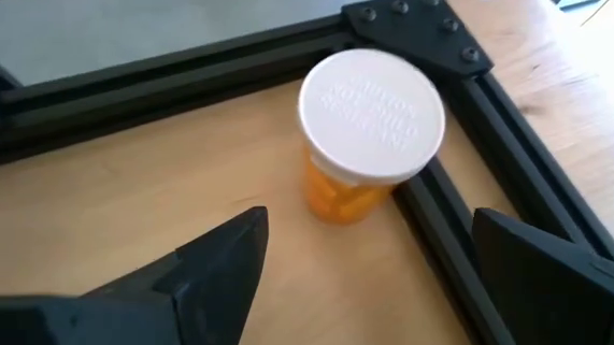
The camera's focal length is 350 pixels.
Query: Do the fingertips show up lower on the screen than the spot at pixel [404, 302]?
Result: no
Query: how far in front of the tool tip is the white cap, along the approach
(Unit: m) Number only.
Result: 0.007
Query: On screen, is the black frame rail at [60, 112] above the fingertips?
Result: yes
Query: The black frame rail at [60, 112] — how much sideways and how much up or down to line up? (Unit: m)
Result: left 0.124; up 0.025
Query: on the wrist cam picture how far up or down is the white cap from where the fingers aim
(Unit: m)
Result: up 0.032
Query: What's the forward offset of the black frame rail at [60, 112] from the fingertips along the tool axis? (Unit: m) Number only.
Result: 0.040
